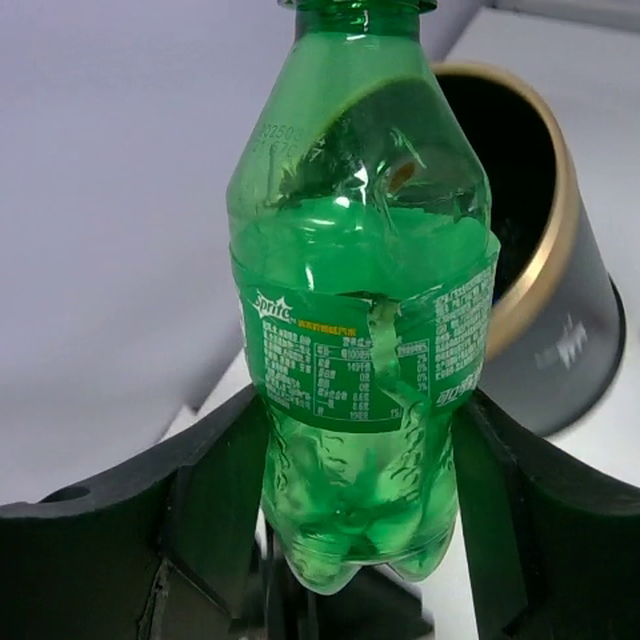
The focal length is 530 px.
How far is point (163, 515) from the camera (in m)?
0.07
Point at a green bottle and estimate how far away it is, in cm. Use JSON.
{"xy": [364, 247], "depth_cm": 9.7}
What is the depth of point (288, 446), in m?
0.12
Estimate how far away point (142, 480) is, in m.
0.08
